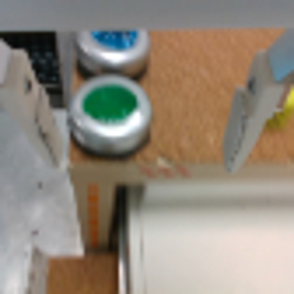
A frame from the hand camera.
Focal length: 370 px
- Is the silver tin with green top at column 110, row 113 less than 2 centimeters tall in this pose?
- Nope
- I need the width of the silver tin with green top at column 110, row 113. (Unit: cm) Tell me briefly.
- Roughly 6.6 centimeters.
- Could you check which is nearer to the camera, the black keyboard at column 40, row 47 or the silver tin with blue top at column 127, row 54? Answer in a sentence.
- The silver tin with blue top is closest.
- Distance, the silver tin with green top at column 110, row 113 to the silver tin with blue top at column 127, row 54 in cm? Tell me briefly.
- Roughly 6.8 centimeters.
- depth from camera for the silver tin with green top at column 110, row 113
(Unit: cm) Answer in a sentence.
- The depth is 28.9 centimeters.
